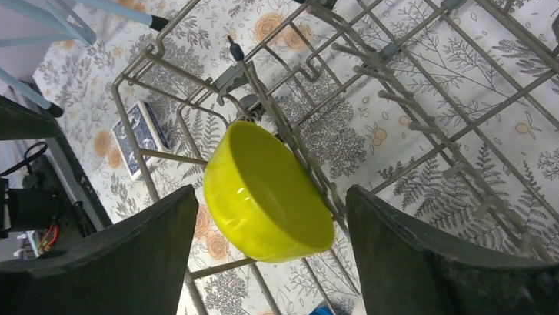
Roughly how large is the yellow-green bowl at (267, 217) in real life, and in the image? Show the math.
Actual span ≈ 9.0 cm
Opposite edges: (221, 141), (301, 256)
Span in the image = √((301 - 221)² + (256 - 141)²) = 140 px
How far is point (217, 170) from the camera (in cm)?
21.5
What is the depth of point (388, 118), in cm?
30.7
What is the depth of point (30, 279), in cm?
4.8
